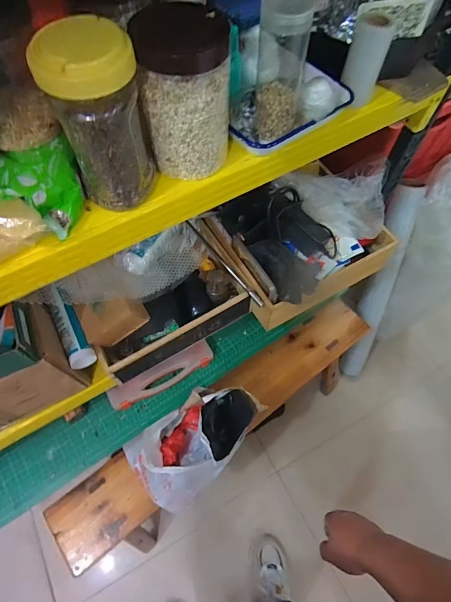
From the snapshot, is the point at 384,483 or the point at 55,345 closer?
the point at 55,345

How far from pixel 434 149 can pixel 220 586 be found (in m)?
1.62

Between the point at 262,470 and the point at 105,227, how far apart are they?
119.4 cm

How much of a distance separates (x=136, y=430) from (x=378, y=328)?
38.18 inches

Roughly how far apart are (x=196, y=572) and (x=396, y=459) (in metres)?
0.84

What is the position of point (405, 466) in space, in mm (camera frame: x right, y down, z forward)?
(680, 622, 1338)

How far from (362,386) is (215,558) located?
84.0cm

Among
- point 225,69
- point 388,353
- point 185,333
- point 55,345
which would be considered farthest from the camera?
point 388,353

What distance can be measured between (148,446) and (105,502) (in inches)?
11.04

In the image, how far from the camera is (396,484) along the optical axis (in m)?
1.31

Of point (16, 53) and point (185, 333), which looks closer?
point (16, 53)

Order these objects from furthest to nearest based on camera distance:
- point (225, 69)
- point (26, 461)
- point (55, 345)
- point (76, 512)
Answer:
1. point (76, 512)
2. point (26, 461)
3. point (55, 345)
4. point (225, 69)

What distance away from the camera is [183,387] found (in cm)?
88.5

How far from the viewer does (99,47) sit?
302 millimetres

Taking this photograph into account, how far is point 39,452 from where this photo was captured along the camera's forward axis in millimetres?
815

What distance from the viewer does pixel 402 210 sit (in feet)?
3.45

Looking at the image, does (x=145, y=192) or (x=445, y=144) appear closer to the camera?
(x=145, y=192)

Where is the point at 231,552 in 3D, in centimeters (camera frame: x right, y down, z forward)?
(2.0, 90.3, 127.7)

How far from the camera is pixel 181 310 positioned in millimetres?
735

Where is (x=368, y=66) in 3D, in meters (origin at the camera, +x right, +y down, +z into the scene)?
(0.193, -0.315, 0.477)

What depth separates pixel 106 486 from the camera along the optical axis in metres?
0.94

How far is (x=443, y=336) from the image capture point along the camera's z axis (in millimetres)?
1544

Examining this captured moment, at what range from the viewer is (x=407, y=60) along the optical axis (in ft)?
1.86
